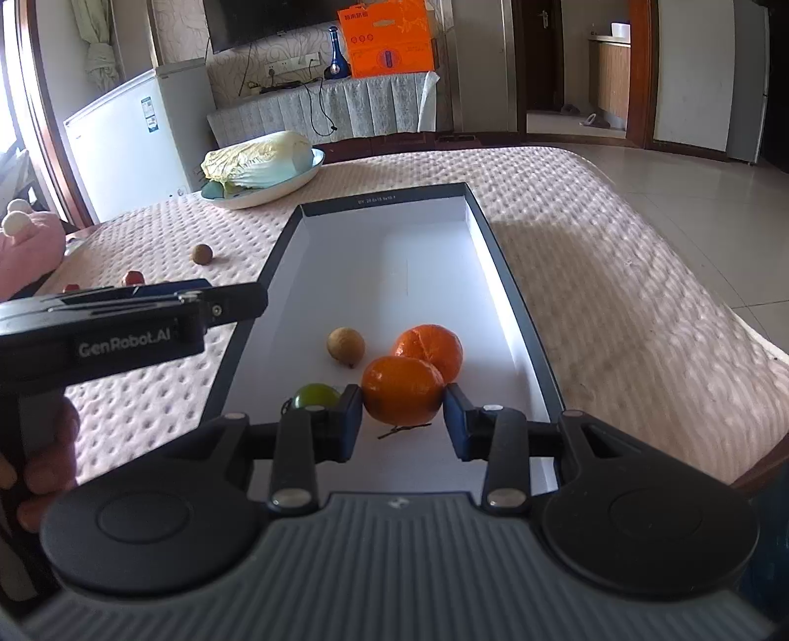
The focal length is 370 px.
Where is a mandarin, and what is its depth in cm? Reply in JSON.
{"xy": [401, 388], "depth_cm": 13.1}
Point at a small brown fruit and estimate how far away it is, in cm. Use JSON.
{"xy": [346, 343], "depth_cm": 21.9}
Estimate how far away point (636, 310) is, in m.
0.236
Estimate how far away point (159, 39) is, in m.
1.532
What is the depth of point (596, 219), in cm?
34.2
